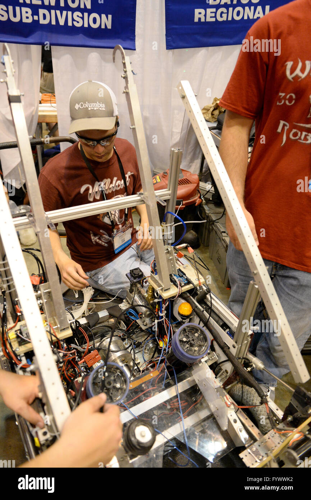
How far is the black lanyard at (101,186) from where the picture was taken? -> 132.5 centimetres
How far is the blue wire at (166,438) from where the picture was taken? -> 87.6 centimetres
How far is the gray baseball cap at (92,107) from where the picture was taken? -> 113.5 centimetres
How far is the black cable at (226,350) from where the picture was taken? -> 95.9 centimetres
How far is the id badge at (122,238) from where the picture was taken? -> 142.1 centimetres
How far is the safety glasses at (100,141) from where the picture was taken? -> 114.8 centimetres
